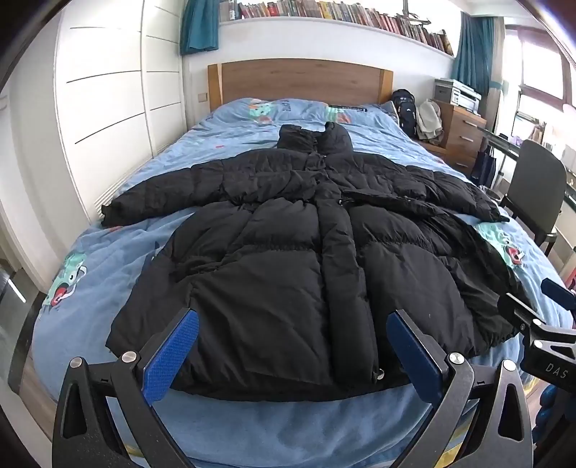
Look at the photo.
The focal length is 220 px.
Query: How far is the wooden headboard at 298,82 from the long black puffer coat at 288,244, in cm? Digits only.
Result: 172.6
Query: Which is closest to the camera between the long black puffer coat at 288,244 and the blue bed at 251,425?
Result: blue bed
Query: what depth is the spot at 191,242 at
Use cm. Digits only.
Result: 31.5
